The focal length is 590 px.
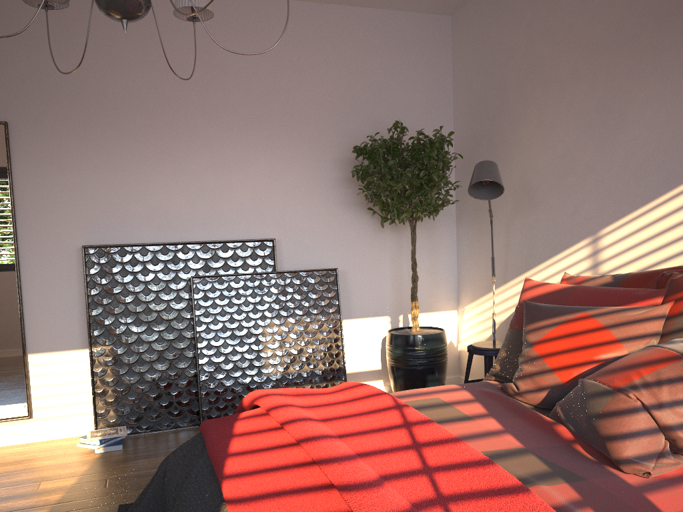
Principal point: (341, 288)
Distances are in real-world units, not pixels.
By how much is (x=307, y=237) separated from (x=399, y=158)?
0.87m

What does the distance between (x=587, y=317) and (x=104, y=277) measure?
2872 millimetres

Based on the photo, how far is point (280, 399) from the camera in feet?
7.01

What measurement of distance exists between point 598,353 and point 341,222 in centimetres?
242

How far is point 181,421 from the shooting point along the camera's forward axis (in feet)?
12.9

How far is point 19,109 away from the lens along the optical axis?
3.65m

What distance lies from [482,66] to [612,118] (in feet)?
4.47

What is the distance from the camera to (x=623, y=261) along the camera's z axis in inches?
123

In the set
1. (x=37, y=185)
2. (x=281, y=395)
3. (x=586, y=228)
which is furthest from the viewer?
(x=37, y=185)

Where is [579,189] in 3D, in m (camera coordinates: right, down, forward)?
(1.37, -0.57, 3.38)

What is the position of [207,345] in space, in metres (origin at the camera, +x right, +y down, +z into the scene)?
(-0.88, 0.38, 3.90)

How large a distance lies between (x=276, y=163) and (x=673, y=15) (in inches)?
98.8

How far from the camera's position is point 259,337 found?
4.01 metres

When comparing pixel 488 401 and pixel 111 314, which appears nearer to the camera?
pixel 488 401

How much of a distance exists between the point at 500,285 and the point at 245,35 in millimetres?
2486

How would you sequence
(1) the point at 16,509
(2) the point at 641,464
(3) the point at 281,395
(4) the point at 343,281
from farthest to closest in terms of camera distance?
(4) the point at 343,281, (1) the point at 16,509, (3) the point at 281,395, (2) the point at 641,464

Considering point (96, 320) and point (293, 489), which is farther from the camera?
point (96, 320)

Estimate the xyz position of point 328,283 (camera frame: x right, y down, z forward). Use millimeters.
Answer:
(-92, -39, 4198)

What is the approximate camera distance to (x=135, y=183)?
3897 mm

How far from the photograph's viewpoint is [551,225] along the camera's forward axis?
364 cm

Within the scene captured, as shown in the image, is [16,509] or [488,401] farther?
[16,509]

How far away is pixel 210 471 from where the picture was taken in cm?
199

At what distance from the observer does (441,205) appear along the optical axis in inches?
164
